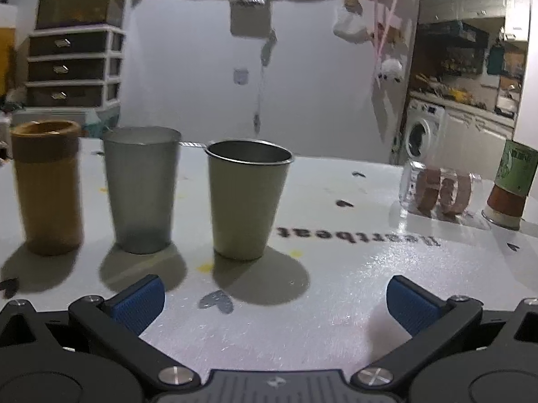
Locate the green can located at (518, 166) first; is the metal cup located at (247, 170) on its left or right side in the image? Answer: Left.
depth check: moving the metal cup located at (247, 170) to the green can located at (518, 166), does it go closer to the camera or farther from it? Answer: Farther.
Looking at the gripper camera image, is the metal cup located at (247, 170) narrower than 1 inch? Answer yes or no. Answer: No.
